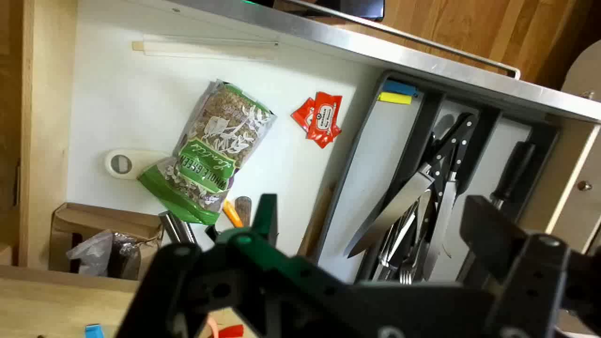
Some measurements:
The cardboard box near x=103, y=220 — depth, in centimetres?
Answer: Around 52.9 centimetres
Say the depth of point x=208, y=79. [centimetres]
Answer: Around 51.1 centimetres
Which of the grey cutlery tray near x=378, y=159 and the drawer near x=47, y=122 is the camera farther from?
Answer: The grey cutlery tray
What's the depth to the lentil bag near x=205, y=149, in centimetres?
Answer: Around 50.7 centimetres
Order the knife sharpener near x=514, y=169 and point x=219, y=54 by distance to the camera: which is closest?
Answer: Point x=219, y=54
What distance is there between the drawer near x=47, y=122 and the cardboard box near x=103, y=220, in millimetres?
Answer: Around 165 millimetres
